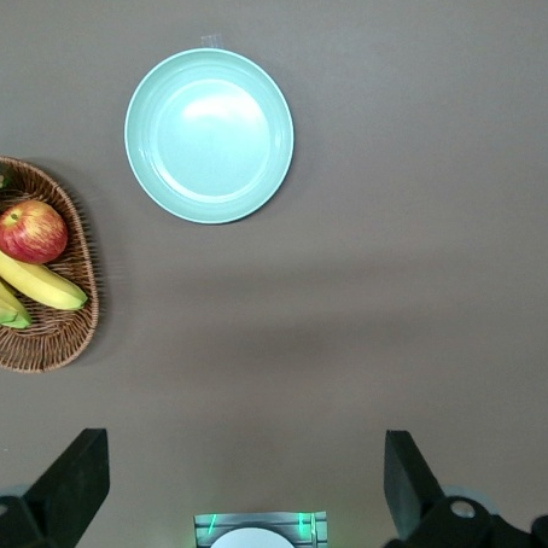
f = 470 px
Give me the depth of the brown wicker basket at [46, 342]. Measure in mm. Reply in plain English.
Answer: The distance between the lens and the brown wicker basket at [46, 342] is 618 mm.
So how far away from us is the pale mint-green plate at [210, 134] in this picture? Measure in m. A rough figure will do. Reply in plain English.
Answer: Measured from the camera, the pale mint-green plate at [210, 134] is 0.56 m away.
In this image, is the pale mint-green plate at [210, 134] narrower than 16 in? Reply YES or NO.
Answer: YES
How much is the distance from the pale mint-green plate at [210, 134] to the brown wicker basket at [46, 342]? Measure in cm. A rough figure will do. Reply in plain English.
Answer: Straight-line distance, the pale mint-green plate at [210, 134] to the brown wicker basket at [46, 342]: 35 cm.
